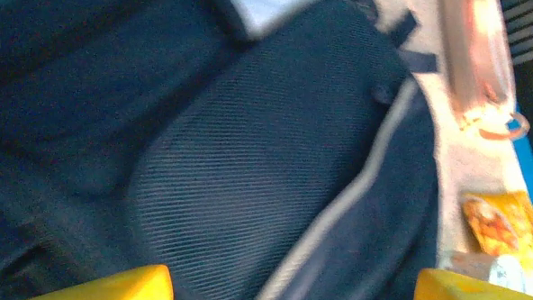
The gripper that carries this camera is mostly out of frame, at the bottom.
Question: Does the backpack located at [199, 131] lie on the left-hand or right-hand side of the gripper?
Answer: left

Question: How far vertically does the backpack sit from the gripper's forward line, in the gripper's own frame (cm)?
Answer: up by 0.4 cm

